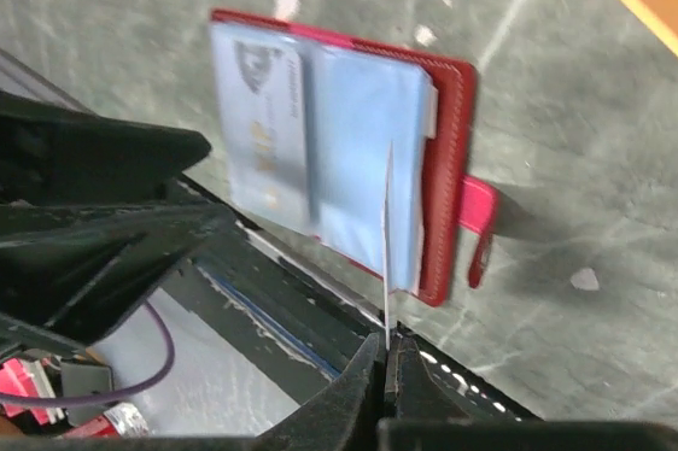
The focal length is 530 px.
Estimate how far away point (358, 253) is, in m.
0.249
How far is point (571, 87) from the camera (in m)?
0.164
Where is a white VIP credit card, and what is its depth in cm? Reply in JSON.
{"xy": [259, 74], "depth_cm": 24.0}
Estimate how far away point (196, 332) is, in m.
0.451
